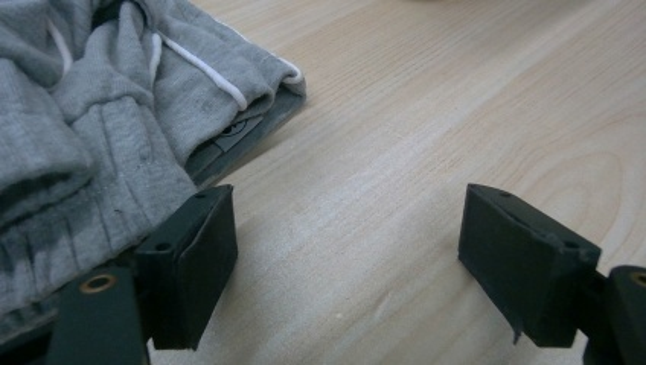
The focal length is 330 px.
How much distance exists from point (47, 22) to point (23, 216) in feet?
0.218

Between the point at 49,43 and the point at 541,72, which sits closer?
the point at 49,43

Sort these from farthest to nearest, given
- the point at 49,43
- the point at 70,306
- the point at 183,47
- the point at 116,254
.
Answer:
the point at 183,47, the point at 49,43, the point at 116,254, the point at 70,306

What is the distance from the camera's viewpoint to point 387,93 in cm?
14.0

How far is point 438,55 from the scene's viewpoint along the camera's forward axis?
6.00 inches

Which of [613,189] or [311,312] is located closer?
[311,312]

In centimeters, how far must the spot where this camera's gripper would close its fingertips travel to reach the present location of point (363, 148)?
2.5

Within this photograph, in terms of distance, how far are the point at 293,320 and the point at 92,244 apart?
57mm

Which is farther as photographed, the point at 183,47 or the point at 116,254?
the point at 183,47

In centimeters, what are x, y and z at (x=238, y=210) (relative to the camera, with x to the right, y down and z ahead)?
(-2.9, 0.9, 11.2)

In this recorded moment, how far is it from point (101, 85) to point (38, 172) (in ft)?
0.115

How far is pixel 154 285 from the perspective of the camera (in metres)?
0.061

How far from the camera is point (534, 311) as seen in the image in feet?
0.215

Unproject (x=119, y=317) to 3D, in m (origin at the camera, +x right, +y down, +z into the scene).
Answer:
(-0.032, 0.021, 0.051)

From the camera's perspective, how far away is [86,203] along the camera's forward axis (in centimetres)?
8.6

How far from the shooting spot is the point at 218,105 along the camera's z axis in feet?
0.368

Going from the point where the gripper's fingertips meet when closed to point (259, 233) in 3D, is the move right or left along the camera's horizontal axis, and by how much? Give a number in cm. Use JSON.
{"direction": "left", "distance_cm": 3.0}

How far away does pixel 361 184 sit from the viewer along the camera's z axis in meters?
0.118

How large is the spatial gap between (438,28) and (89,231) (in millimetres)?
167

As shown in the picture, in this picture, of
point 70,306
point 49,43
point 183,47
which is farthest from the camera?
point 183,47

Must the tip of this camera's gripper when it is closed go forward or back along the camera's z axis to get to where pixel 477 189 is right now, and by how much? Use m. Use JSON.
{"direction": "back", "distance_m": 0.027}

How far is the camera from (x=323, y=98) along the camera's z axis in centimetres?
13.9

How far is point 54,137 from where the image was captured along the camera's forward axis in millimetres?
81

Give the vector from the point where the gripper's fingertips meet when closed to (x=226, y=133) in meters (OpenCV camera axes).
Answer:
(-0.043, -0.025, 0.002)

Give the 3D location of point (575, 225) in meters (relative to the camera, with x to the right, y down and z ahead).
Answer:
(0.085, 0.015, 0.111)

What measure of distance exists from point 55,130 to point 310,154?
75 millimetres

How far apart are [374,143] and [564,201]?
70 mm
